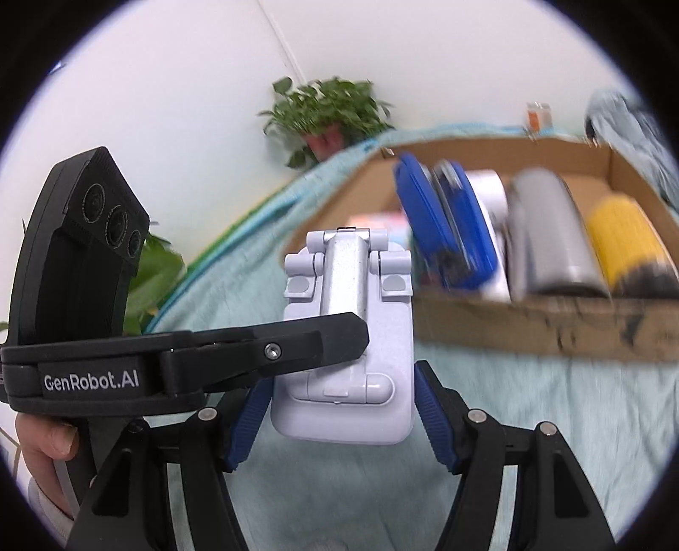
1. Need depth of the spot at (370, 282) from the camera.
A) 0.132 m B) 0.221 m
A
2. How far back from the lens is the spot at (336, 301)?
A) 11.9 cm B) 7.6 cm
A
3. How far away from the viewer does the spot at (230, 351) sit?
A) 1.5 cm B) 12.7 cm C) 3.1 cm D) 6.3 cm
D
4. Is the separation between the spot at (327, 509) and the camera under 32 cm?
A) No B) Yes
B
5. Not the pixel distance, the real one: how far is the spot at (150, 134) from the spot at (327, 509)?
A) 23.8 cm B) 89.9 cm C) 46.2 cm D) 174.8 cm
B
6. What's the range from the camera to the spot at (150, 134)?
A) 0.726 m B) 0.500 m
B
